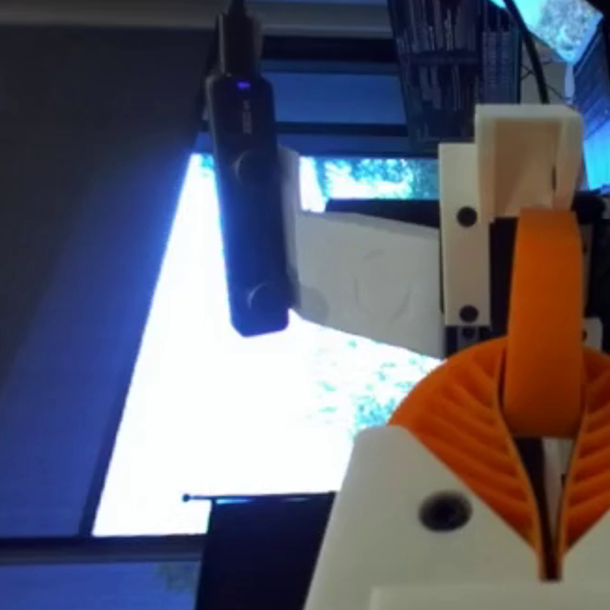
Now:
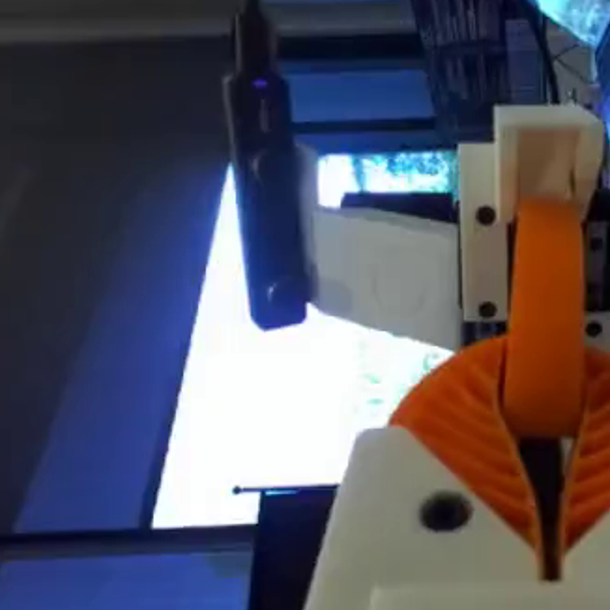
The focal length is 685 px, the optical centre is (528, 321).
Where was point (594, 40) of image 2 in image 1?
[572, 56]
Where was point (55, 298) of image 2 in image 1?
out of view
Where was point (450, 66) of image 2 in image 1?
[424, 74]
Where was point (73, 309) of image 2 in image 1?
[17, 305]
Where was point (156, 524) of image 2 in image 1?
[97, 532]
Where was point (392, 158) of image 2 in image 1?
[355, 163]
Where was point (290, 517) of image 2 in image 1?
[243, 527]
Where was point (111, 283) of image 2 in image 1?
[59, 280]
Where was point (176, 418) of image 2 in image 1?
[124, 422]
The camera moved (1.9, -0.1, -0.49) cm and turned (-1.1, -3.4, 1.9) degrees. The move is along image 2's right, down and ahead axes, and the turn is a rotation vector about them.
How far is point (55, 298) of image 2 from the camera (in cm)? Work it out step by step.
Match in image 1: out of view, so can't triangulate
Depth: about 260.3 cm
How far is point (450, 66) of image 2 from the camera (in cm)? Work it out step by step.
Match in image 1: (424, 74)
Lens distortion: small
With the camera's turn undone = (424, 74) rotated by (1.1, 3.4, -1.9) degrees = (456, 64)
Shift in x = 456 - 450 = 6 px, too small to triangulate
Depth: about 191.1 cm
